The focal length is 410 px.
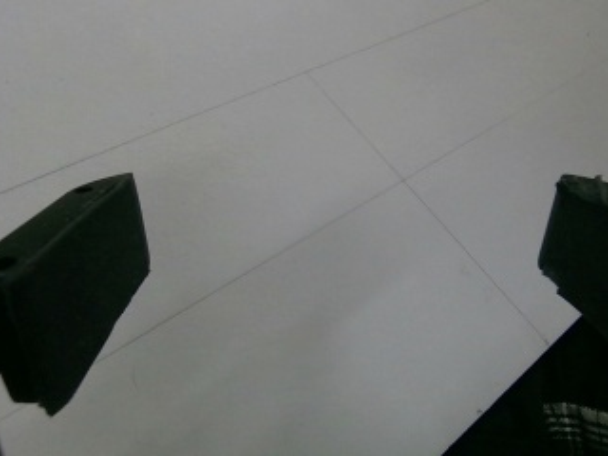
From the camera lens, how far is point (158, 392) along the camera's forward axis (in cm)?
16.1

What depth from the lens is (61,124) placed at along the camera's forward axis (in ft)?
0.70

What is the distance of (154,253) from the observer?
0.19 meters

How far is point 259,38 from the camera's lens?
26.3cm

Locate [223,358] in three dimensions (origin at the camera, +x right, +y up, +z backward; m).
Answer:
(-0.033, -0.053, -0.170)

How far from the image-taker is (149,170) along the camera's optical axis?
0.681 ft

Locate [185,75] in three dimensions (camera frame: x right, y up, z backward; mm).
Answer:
(-69, 88, -240)

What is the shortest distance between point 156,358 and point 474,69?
261 millimetres

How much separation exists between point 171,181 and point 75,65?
0.315 ft

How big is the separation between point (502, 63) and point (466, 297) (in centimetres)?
18.2

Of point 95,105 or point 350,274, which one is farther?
point 95,105

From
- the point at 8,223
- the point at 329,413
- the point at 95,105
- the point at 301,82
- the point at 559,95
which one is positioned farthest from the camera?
the point at 559,95

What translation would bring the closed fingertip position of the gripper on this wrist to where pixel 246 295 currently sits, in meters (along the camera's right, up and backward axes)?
(-0.034, -0.034, -0.076)

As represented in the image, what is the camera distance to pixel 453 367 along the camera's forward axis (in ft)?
0.59

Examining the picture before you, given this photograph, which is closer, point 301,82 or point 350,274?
point 350,274

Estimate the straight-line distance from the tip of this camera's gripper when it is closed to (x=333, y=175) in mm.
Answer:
115

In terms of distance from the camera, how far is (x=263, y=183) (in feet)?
0.70

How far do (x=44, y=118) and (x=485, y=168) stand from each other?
0.24 metres

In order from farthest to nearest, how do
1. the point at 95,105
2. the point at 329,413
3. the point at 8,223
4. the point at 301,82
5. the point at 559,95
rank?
the point at 559,95 > the point at 301,82 > the point at 95,105 > the point at 8,223 > the point at 329,413

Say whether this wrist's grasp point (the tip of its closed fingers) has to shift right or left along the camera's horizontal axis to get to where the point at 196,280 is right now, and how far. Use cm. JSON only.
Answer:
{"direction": "left", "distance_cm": 5.6}

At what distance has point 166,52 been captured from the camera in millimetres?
247

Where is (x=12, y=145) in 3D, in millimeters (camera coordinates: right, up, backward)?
(-142, 40, -204)

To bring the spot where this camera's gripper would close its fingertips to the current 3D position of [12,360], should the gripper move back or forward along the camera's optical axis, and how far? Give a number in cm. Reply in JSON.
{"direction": "back", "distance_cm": 4.8}

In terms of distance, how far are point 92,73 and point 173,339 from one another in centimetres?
15.9

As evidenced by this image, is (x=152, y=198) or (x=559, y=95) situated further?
(x=559, y=95)

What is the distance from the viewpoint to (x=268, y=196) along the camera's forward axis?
8.22 inches

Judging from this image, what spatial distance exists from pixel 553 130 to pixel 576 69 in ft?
0.24
